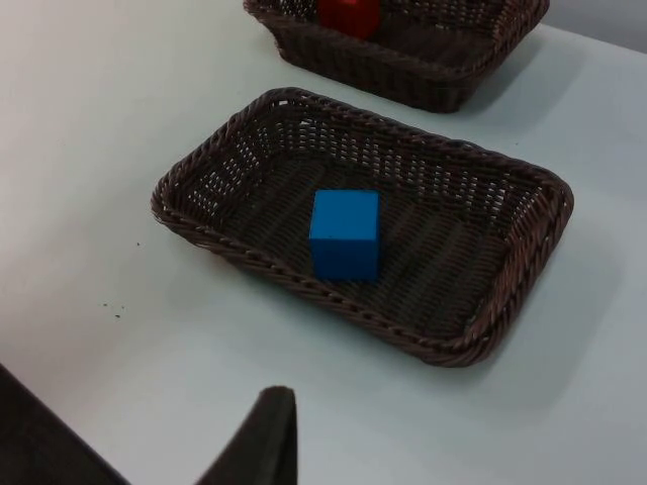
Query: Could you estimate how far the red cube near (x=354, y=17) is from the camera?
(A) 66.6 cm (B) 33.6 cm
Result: A
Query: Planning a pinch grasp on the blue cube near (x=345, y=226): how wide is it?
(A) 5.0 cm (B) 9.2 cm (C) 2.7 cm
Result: A
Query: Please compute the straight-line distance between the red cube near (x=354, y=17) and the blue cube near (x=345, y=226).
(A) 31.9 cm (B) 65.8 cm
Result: A
